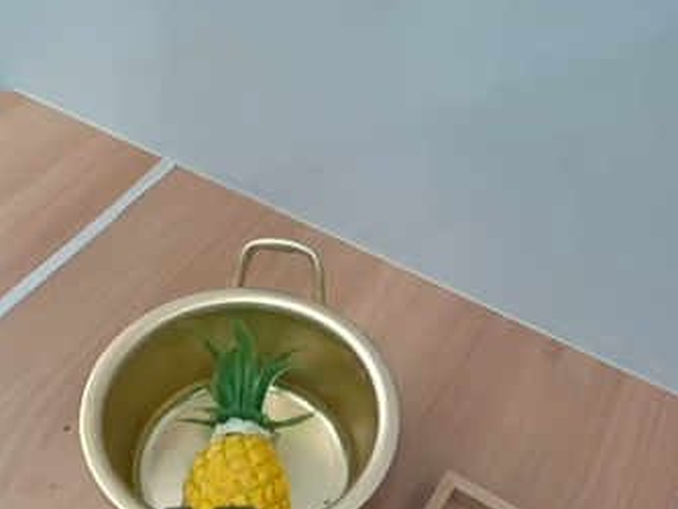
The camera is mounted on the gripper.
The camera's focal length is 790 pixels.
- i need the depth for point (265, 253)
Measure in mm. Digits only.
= 591
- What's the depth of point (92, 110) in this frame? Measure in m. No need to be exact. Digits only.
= 0.67
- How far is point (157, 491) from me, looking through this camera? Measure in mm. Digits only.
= 437
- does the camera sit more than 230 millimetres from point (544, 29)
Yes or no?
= yes
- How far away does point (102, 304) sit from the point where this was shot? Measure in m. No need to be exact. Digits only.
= 0.55
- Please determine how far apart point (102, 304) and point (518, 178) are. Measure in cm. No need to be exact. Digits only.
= 29
